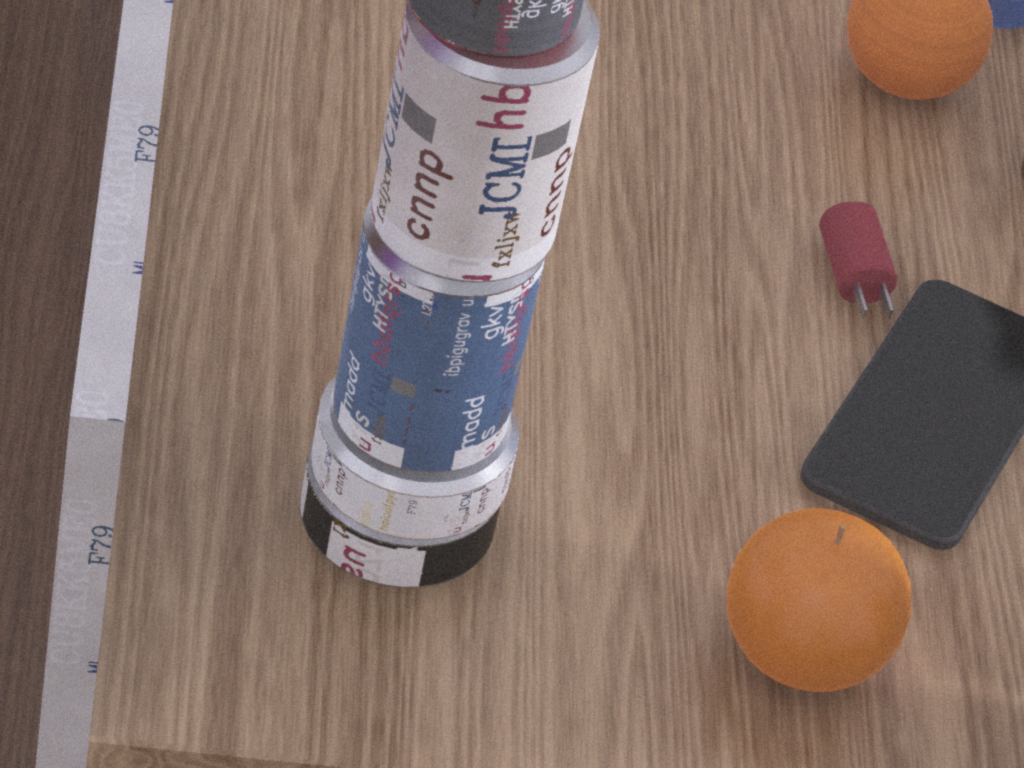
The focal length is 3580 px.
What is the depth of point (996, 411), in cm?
164.5
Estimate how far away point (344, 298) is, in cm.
164.3
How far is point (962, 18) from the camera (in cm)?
176.5
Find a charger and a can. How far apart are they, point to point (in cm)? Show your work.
Charger: pixel (858, 254), depth ≈ 168.2 cm
Can: pixel (429, 360), depth ≈ 142.4 cm
Difference across the image ≈ 20.2 cm
Depth difference = 168.2 - 142.4 = 25.8 cm
Distance = sqrt(difference across the image^2 + depth difference^2) = sqrt(20.2^2 + 25.8^2) = 32.8 cm
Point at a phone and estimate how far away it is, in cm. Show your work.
Position in the image: (928, 418)
Edges: (863, 371), (1008, 457)
Span in the image = sqrt((1008 - 863)^2 + (457 - 371)^2) = 169 px
Real span ≈ 7.8 cm
Distance = focal length * real span / span in the image = 3580 * 7.8 / 169 = 165.2 cm
